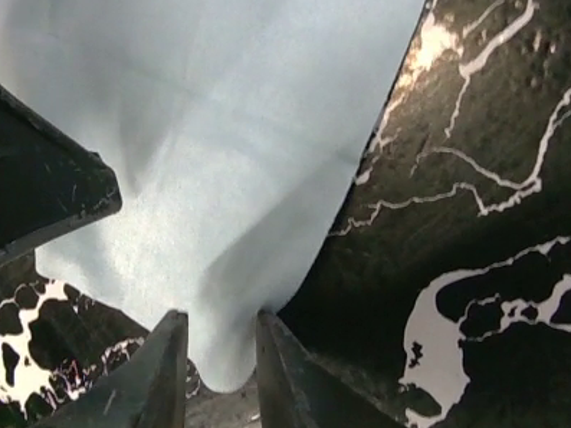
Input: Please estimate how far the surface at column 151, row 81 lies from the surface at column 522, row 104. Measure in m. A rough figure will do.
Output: 0.09m
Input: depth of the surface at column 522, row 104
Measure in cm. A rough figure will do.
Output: 12cm
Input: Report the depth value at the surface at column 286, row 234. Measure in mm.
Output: 148mm
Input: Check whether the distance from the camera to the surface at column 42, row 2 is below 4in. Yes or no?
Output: no
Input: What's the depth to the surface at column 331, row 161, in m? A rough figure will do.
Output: 0.14m
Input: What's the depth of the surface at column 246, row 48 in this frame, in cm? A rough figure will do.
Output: 14cm
